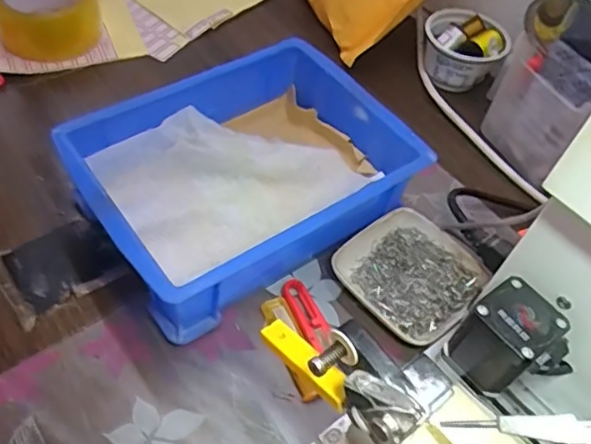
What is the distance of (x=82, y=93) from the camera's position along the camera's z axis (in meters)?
0.603

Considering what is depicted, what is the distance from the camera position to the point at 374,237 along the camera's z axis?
1.555 ft

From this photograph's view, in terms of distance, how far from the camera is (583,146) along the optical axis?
0.823 ft

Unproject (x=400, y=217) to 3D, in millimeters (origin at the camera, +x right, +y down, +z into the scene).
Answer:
(86, -4, 481)

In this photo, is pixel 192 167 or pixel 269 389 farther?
pixel 192 167

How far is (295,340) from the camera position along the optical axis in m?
0.334

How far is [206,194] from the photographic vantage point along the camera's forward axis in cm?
47.6

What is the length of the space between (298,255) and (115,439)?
18.0cm

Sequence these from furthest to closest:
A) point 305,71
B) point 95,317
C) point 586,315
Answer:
point 305,71 > point 95,317 > point 586,315

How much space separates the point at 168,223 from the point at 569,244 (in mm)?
278

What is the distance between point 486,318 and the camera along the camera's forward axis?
1.078ft

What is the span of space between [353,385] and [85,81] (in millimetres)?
464

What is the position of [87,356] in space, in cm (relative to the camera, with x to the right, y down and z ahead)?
(-14.7, 9.5, 40.2)

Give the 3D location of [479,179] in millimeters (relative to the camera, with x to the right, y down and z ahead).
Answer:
(168, -39, 544)

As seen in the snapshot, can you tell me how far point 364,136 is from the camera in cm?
50.8

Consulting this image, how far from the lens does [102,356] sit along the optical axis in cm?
40.4

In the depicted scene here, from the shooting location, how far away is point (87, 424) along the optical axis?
0.372 metres

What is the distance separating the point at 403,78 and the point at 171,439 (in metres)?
0.430

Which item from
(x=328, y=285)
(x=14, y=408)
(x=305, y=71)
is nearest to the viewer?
(x=14, y=408)

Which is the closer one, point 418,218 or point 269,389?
point 269,389

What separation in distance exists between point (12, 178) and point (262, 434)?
0.314m

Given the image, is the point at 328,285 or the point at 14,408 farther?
the point at 328,285

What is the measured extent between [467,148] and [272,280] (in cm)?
24.6
